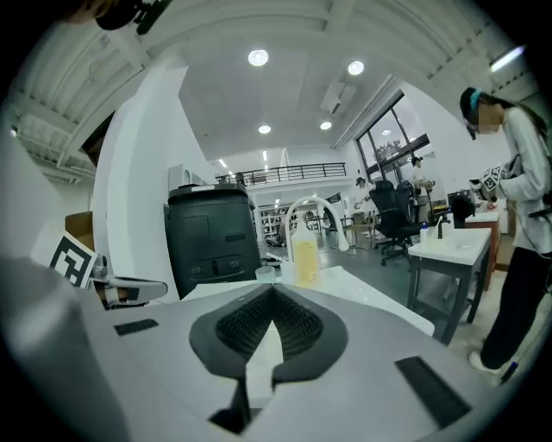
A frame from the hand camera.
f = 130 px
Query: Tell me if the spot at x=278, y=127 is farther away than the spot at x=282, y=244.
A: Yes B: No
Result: A
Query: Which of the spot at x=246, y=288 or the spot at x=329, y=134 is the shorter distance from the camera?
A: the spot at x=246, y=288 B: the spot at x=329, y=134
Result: A
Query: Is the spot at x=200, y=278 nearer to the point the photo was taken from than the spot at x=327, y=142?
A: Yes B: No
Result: A
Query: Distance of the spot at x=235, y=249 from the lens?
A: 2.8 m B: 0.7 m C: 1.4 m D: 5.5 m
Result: B
